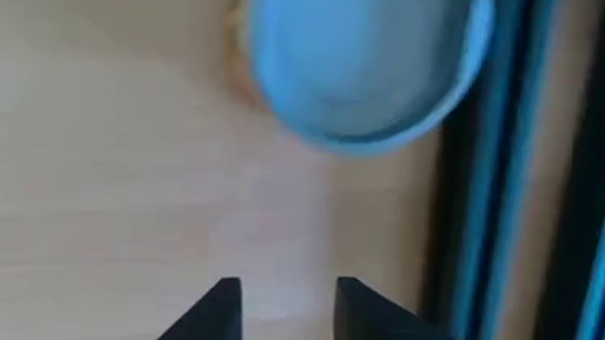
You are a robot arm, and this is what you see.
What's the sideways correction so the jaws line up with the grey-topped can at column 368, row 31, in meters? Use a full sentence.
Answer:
The off-center distance of the grey-topped can at column 368, row 31 from the gripper centerline is 0.024 m right.
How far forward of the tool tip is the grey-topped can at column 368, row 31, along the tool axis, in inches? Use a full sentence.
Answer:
The fingertips would draw level with the grey-topped can at column 368, row 31 after a forward move of 1.9 in.
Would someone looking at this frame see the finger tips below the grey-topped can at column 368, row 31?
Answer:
Yes.
